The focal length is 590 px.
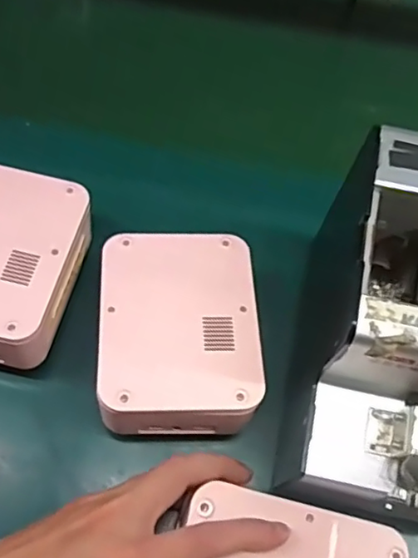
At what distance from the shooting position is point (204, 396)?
1.107 ft

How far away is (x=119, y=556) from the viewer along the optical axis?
10.83 inches

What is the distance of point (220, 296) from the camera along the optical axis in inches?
14.85

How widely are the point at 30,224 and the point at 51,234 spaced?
0.055 feet

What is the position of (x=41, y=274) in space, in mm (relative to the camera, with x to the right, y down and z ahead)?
(-107, -1, 370)

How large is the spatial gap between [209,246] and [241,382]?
10.1 centimetres

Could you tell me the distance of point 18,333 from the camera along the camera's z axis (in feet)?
1.139

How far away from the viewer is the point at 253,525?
30.1 centimetres

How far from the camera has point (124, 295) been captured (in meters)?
0.371

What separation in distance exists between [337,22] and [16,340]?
1.505ft

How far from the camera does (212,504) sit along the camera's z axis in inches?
12.27

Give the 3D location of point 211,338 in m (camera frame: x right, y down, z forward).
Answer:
(0.001, 0.038, 0.359)

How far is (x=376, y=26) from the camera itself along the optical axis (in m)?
0.616

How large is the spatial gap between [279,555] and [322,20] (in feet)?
1.665

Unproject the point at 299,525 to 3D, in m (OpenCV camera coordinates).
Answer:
(0.050, 0.137, 0.318)

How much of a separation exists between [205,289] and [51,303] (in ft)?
0.324

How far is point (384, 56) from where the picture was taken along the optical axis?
0.618m
